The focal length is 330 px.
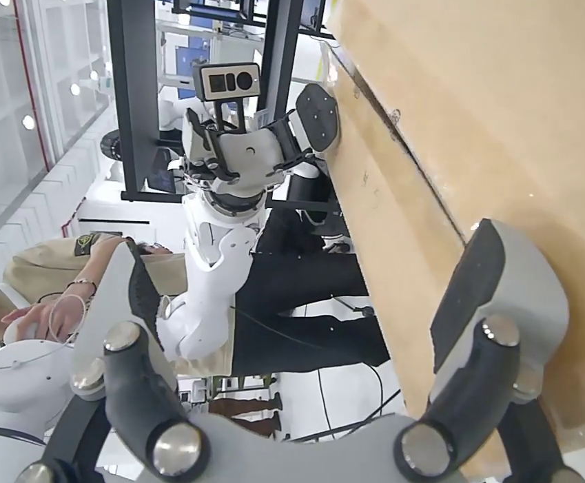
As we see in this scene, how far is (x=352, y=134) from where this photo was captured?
255 millimetres

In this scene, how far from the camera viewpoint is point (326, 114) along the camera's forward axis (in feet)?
0.902

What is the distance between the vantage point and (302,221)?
1350 mm

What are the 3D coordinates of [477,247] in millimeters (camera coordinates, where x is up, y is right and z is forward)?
(-3, 50, 88)

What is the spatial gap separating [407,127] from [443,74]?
2.8 centimetres

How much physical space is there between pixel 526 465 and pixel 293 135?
0.918 ft

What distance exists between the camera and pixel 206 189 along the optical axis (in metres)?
0.357

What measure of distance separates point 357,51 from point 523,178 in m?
0.144

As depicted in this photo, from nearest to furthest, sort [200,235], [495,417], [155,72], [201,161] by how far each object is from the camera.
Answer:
[495,417] → [201,161] → [200,235] → [155,72]

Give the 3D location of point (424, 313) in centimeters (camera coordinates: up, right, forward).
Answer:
(-3.6, 6.3, 16.0)

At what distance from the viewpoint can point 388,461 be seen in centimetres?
6.1

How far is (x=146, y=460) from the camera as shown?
64 mm

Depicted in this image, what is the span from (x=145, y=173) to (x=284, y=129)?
657mm

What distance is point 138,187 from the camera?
0.798 m

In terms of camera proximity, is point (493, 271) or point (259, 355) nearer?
point (493, 271)

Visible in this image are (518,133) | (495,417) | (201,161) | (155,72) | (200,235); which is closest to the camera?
(495,417)

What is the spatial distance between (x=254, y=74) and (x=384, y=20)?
0.191 m

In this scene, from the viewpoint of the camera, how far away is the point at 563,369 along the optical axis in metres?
0.091

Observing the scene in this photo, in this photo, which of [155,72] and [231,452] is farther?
[155,72]

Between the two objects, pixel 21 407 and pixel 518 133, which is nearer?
pixel 518 133

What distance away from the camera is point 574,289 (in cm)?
9.0

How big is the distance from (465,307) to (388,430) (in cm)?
3.5

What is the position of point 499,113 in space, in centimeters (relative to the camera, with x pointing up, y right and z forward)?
(4.7, 7.8, 11.5)
